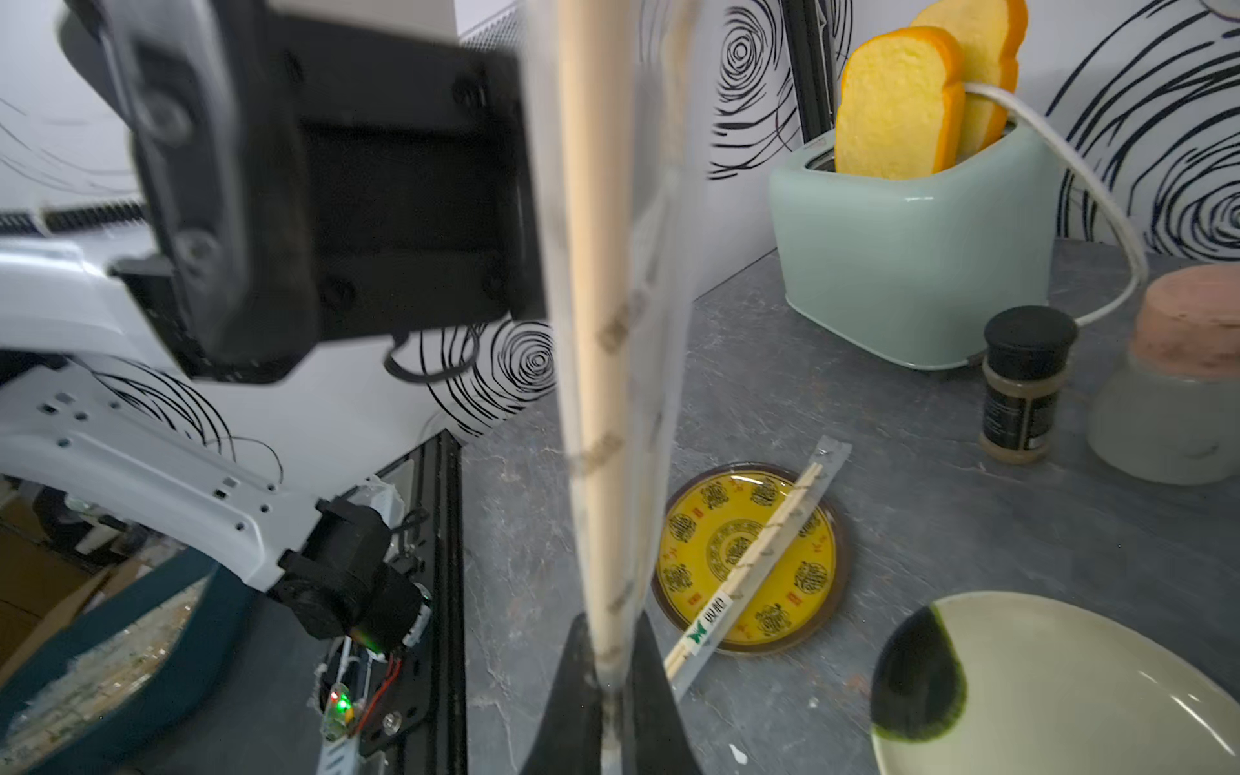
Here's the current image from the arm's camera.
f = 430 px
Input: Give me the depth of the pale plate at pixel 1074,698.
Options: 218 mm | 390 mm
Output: 218 mm
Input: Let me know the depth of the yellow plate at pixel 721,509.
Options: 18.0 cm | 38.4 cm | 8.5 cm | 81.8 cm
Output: 38.4 cm
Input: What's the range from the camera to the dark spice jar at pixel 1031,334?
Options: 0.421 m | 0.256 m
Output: 0.256 m
